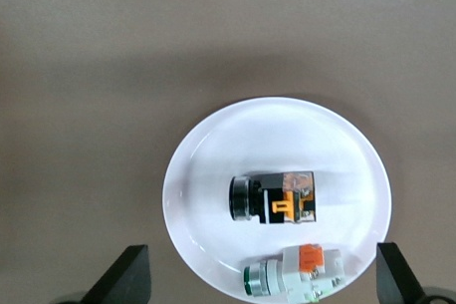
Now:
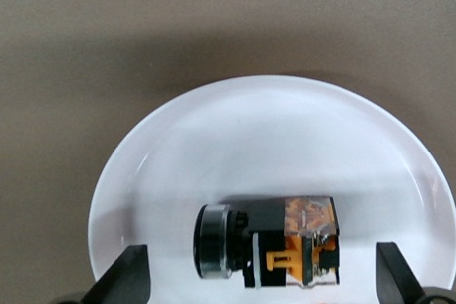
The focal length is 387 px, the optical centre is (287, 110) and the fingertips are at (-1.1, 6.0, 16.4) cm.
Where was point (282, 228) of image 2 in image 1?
[281, 187]
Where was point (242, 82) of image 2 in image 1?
[257, 101]
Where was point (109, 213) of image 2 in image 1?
[174, 182]
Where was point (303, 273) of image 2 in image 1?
[294, 214]
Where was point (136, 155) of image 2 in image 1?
[192, 146]
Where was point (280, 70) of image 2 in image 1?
[280, 91]
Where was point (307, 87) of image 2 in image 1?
[297, 104]
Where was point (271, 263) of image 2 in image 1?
[275, 208]
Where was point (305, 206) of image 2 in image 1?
[296, 177]
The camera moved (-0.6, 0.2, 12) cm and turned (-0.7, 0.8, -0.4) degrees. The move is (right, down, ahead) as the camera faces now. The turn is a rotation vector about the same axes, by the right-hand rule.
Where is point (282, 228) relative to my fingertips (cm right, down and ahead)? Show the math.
Same point in image 1: (281, 187)
Lens distortion: small
Corrected for the turn = (281, 187) rotated by (0.7, -0.8, 0.4) degrees = (275, 182)
Parallax in y = 182 − 228 = -46 px
Pixels from centre = 182 − 110 = 72 px
Depth = (focal length × move down − pixels from centre × move ahead) / parallax = (387 × 0.2 − 72 × 12) / (-46) = (77.4 − 864) / (-46) = -786.6 / (-46) = 17.1 cm
Right of the camera = (x − centre x) × depth / focal length = (282 − 287) × 17.1 / 387 = -0.2 cm
Down from the camera = (y − centre y) × depth / focal length = (228 − 110) × 17.1 / 387 = 5.2 cm
Offset = (right, down, depth) − fingertips = (-0.2, 5.2, 17.1) − (-1.1, 6.0, 16.4) = (0.9, -0.8, 0.7) cm
Would closing now pinch that exact spot? maybe
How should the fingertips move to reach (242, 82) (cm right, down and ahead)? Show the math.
Same point in image 1: (257, 101)
Lens distortion: small
Corrected for the turn = (257, 101) rotated by (0.7, -0.8, 0.4) degrees = (252, 96)
Parallax in y = 96 − 82 = 14 px
Pixels from centre = 96 − 110 = -14 px
Depth = (focal length × move down − pixels from centre × move ahead) / parallax = (387 × 0.2 − (-14) × 12) / 14 = (77.4 − (-168)) / 14 = 245.4 / 14 = 17.5 cm
Right of the camera = (x − centre x) × depth / focal length = (242 − 287) × 17.5 / 387 = -2.0 cm
Down from the camera = (y − centre y) × depth / focal length = (82 − 110) × 17.5 / 387 = -1.3 cm
Offset = (right, down, depth) − fingertips = (-2.0, -1.3, 17.5) − (-1.1, 6.0, 16.4) = (-0.9, -7.3, 1.1) cm
Would closing now pinch that exact spot? no
